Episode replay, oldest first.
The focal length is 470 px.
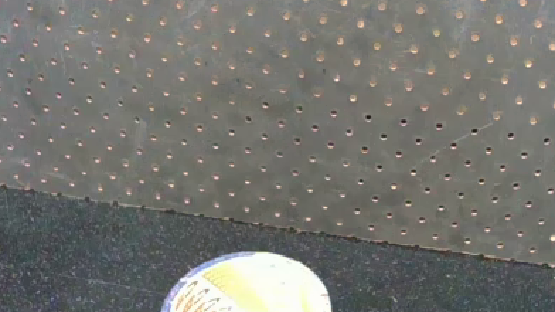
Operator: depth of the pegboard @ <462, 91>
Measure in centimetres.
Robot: 32.0
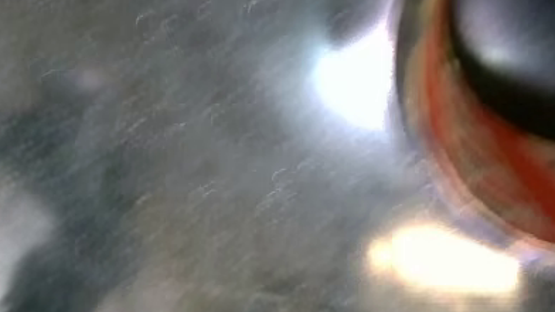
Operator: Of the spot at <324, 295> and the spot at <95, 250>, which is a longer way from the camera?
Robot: spot at <95, 250>
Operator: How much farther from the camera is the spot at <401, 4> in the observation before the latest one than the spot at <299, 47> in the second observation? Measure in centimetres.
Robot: 15.6
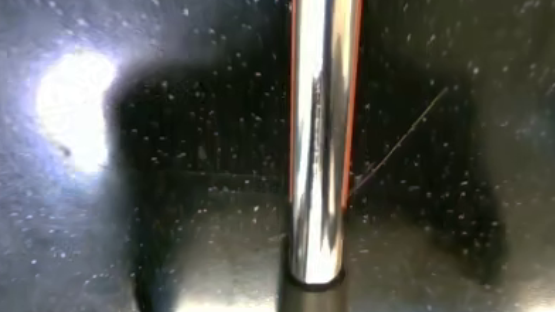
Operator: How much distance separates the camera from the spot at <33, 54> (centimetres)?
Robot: 8.6
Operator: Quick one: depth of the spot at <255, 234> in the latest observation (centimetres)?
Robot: 9.8
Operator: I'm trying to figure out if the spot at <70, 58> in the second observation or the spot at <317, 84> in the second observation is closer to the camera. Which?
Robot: spot at <317, 84> in the second observation
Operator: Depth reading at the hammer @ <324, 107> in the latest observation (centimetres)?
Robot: 8.0
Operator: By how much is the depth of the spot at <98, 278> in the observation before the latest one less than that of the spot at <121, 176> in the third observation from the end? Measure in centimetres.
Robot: 14.2
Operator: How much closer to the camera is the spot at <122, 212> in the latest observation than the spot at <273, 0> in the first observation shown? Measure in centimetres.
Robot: 23.6
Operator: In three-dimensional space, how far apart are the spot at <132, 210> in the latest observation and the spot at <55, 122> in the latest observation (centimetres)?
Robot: 2.1
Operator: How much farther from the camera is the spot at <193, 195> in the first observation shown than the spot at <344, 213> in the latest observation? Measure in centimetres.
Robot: 31.7
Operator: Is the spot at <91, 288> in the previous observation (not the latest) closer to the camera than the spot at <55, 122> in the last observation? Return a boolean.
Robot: False
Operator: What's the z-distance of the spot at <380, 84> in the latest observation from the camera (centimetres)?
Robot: 8.2
